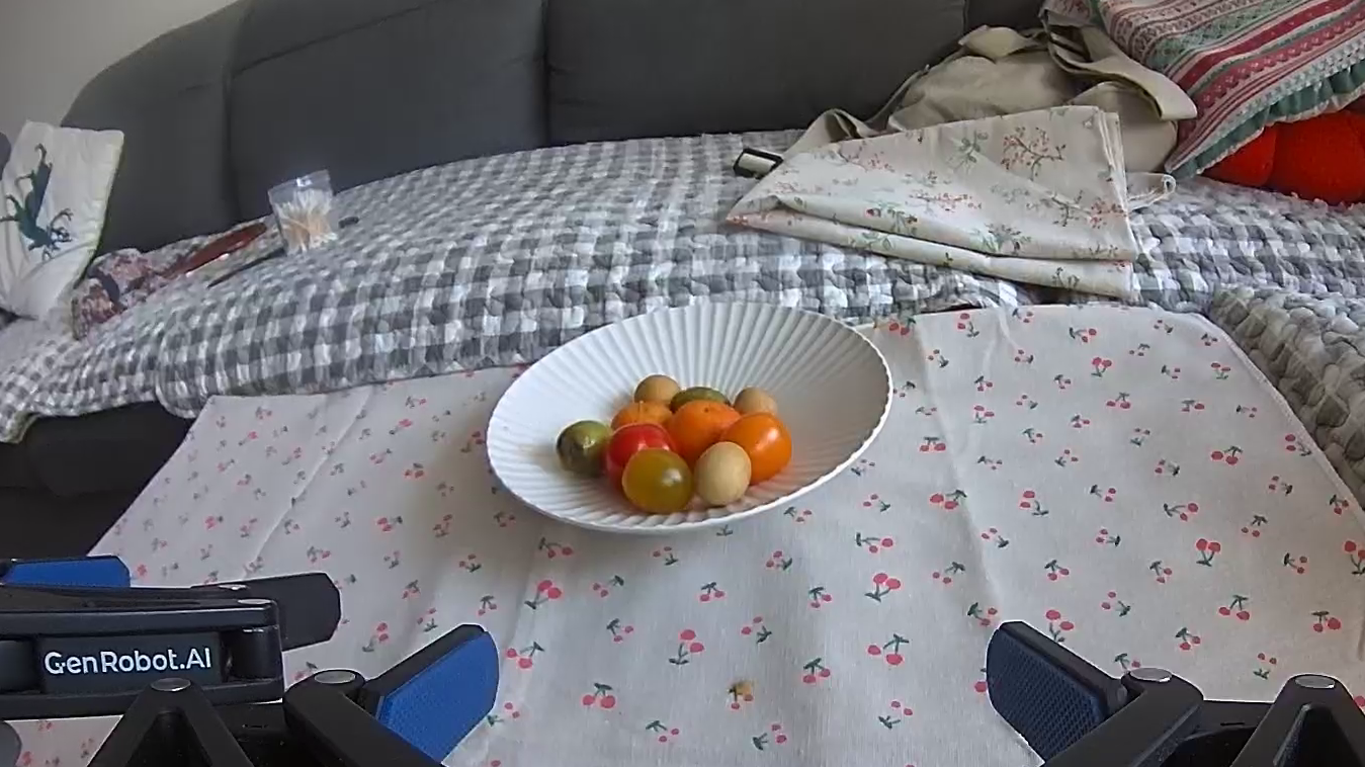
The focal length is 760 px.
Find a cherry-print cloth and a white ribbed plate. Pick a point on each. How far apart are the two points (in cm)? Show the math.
Cherry-print cloth: at (1099, 477), depth ≈ 35.5 cm
White ribbed plate: at (824, 376), depth ≈ 42.0 cm
Difference across the image ≈ 14.6 cm
Depth difference = 42.0 − 35.5 = 6.5 cm
Total distance = √(difference across the image² + depth difference²) = √(14.6² + 6.5²) = 16.0 cm
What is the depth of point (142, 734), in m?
0.06
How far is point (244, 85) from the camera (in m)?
0.95
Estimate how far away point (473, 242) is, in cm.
57.9
